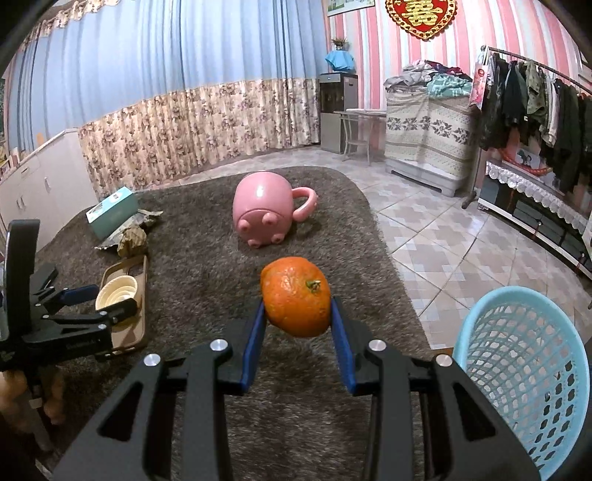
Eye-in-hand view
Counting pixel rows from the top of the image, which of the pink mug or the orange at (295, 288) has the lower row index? the pink mug
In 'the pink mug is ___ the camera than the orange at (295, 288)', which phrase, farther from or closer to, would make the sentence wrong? closer to
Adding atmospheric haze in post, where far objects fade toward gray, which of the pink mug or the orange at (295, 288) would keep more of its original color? the orange
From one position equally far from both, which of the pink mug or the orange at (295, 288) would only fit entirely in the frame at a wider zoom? the pink mug
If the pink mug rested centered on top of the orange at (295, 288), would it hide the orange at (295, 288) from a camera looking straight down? yes
